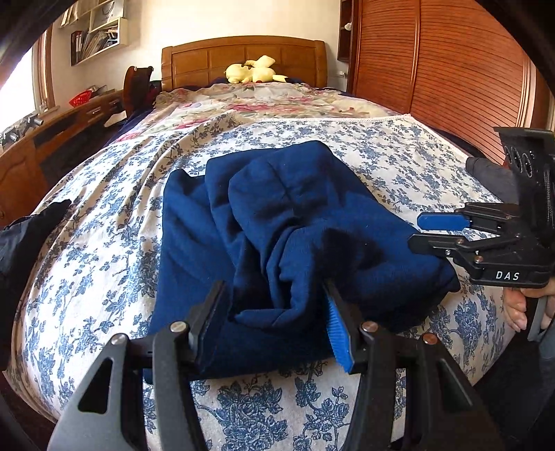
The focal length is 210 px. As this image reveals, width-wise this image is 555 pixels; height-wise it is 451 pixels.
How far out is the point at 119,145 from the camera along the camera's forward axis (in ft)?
1.849

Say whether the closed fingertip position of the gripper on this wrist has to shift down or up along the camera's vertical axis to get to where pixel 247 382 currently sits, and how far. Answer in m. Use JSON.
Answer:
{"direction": "down", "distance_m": 0.071}

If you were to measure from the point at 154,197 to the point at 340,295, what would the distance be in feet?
1.049

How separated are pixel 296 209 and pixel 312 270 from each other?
9.6 cm

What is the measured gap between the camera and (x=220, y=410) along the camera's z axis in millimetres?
100

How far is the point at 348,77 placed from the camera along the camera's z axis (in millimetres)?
1319

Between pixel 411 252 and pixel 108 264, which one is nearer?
pixel 411 252

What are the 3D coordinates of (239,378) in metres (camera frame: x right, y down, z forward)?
(-0.025, 0.104, 0.122)

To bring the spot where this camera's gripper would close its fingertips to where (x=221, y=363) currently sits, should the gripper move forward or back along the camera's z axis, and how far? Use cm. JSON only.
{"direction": "back", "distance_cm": 2.0}

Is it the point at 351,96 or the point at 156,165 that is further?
the point at 351,96

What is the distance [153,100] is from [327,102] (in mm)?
1163

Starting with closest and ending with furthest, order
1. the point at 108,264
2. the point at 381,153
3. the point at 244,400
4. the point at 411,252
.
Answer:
the point at 244,400 → the point at 411,252 → the point at 108,264 → the point at 381,153

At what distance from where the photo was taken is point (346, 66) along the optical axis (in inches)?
61.65

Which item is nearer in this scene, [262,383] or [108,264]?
[262,383]

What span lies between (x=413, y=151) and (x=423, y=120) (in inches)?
23.55

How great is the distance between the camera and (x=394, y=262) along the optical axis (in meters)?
0.143

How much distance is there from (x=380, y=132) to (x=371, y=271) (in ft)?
2.190

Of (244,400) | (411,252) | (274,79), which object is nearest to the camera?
(244,400)

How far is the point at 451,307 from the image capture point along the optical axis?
0.500 ft

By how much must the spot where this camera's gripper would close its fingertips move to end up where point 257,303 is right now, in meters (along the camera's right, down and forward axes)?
(-0.011, 0.013, 0.004)

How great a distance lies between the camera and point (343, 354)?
0.071 metres

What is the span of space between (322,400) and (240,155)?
0.324 m

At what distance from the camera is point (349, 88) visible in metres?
1.379

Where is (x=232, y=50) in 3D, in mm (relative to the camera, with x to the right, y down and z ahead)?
(-354, -1502, 1273)

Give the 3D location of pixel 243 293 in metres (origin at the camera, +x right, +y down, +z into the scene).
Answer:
(-0.021, 0.041, 0.134)

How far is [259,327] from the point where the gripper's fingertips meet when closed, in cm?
2.8

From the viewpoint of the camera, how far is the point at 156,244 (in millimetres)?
236
